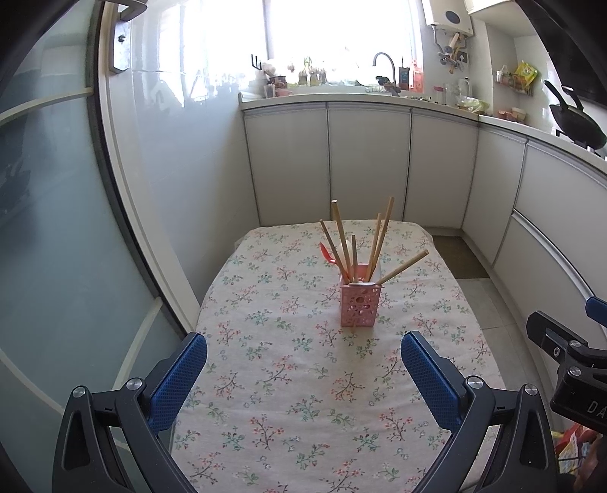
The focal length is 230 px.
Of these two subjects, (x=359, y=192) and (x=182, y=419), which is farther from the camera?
(x=359, y=192)

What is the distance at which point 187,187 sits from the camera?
608 mm

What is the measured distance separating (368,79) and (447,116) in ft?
1.886

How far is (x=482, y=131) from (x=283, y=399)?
4.559 feet

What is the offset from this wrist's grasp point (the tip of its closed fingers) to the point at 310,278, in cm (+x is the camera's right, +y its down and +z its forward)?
(1.3, -0.5, 44.7)

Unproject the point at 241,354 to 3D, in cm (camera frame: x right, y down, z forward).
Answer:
(-12.0, 16.6, 40.8)

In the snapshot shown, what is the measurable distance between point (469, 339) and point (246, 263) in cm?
58.0

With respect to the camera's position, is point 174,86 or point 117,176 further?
point 174,86

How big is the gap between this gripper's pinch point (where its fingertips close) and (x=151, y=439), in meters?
0.100

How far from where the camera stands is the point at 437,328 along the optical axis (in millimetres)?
417

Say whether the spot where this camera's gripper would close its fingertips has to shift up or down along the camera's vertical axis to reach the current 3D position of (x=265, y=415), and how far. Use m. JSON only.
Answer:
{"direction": "down", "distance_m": 0.203}

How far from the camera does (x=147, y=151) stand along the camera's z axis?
16.13 inches

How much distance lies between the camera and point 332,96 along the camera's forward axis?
849mm

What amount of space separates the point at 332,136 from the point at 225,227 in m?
0.650

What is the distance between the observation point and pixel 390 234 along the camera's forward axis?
2.298 feet

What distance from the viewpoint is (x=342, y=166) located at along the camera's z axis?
42.09 inches

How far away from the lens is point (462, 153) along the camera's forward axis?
0.915m

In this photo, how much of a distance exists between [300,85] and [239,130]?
0.752m

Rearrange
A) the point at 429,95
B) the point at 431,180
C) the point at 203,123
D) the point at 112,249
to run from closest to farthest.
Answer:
the point at 112,249
the point at 203,123
the point at 431,180
the point at 429,95

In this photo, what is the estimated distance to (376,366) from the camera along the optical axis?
37.5cm

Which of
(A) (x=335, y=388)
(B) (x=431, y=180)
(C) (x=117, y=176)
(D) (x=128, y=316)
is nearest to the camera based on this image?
(C) (x=117, y=176)

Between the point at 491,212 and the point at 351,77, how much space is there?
1.242 metres

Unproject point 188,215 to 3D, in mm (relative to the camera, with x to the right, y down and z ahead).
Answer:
(-348, -152, 628)

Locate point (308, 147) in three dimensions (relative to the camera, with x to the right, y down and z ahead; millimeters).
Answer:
(16, -574, 1027)

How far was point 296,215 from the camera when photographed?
1.265 meters

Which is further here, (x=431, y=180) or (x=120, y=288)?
(x=431, y=180)

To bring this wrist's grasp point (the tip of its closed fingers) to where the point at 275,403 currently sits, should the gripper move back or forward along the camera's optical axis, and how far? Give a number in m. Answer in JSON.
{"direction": "forward", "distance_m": 0.202}
